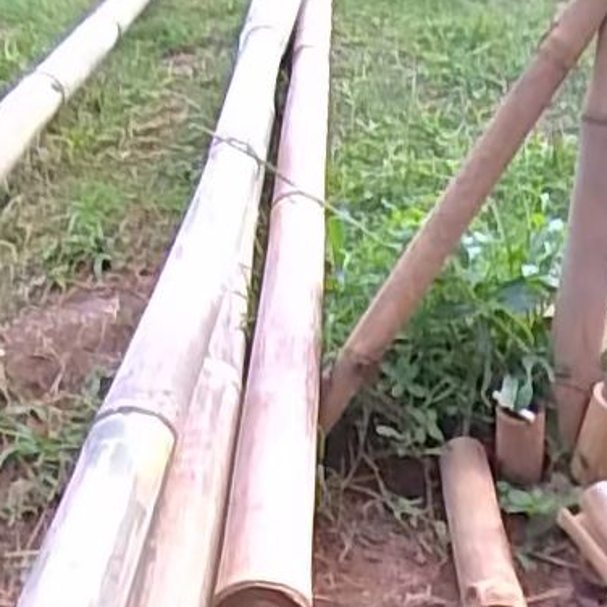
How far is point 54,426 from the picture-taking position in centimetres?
103.4

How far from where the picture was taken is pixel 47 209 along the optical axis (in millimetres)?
1473

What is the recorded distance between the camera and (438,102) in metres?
1.720

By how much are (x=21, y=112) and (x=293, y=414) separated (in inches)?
28.35

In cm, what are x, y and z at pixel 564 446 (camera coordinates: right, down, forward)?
(25.8, 14.1, 95.5)

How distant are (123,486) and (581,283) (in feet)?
1.637

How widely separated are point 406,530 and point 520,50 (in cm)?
128.1

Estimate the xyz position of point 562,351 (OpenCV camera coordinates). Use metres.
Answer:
(0.258, 0.048, 0.964)

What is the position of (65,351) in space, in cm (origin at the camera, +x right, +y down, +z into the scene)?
(-27.8, 5.6, 112.8)

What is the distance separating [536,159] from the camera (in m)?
1.471

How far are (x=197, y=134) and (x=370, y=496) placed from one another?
875 mm

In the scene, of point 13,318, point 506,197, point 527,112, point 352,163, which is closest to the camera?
point 527,112

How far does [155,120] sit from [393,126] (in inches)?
17.30

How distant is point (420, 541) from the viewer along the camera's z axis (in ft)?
3.043

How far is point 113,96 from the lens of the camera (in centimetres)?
194.2

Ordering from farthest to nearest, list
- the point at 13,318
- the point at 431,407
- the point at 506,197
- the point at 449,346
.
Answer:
1. the point at 506,197
2. the point at 13,318
3. the point at 449,346
4. the point at 431,407

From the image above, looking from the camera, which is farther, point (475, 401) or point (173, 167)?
point (173, 167)

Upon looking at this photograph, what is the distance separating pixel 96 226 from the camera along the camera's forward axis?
1.367 metres

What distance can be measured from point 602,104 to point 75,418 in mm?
620

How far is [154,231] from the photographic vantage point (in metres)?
1.356

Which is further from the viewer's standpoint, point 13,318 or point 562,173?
point 562,173

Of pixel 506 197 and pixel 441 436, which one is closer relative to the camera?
pixel 441 436

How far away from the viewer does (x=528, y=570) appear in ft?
3.007
